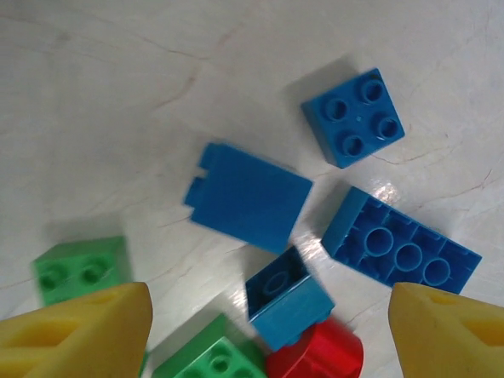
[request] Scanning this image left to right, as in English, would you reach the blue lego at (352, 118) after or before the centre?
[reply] After
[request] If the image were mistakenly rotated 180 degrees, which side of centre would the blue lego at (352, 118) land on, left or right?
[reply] Left
